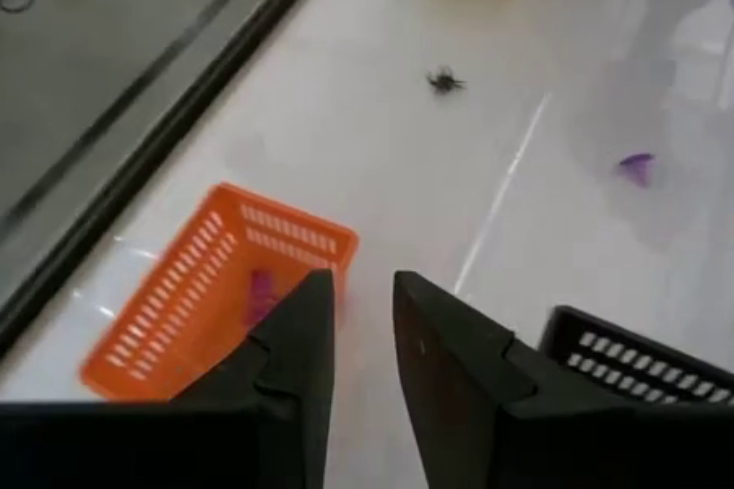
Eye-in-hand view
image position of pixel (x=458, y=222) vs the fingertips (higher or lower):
Higher
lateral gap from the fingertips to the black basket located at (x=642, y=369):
Right by 160 mm
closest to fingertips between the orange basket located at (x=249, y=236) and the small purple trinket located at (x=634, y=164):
The orange basket
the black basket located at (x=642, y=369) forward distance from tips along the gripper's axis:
131 mm
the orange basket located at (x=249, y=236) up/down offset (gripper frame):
Down by 102 mm
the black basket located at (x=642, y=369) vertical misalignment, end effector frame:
Down by 121 mm
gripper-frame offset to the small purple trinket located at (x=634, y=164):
Right by 221 mm, down by 49 mm, forward by 272 mm
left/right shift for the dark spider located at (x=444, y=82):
Right by 100 mm
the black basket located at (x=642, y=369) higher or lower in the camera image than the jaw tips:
Lower
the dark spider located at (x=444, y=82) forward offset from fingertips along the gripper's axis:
372 mm
